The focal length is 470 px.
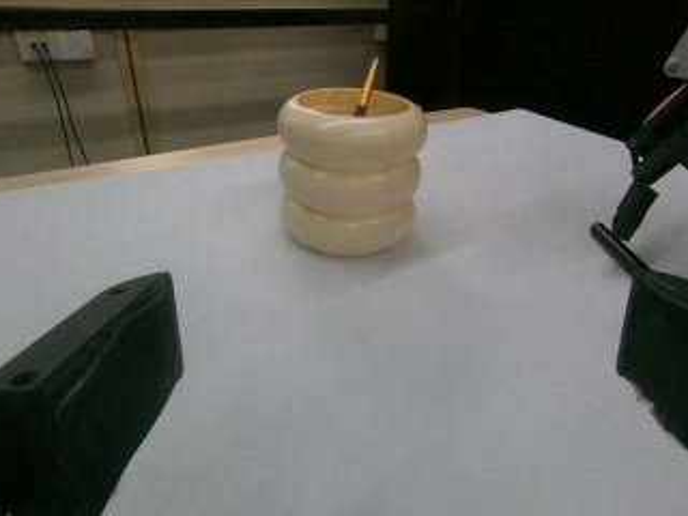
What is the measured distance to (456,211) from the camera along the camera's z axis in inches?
15.93

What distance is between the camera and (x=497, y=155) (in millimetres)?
529

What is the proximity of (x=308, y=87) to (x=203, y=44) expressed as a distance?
1.433ft

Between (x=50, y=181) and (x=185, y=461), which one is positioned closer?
(x=185, y=461)

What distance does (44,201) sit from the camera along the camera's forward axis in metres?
0.389

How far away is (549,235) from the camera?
0.376 meters

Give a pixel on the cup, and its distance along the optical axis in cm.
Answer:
(351, 170), 29.6 cm

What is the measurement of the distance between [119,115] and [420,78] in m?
0.948

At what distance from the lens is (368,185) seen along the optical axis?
30.1cm

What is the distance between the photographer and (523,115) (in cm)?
69.1

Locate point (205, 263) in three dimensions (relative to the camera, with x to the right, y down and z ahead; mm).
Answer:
(-94, 4, 320)

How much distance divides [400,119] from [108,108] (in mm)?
1368

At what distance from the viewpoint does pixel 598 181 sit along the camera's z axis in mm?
479

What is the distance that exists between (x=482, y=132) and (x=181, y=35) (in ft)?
3.917

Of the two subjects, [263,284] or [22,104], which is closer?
[263,284]

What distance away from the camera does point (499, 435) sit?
0.211m

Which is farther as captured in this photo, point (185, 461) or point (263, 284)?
point (263, 284)

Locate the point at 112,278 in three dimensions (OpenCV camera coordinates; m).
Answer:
(-0.148, 0.013, 0.302)
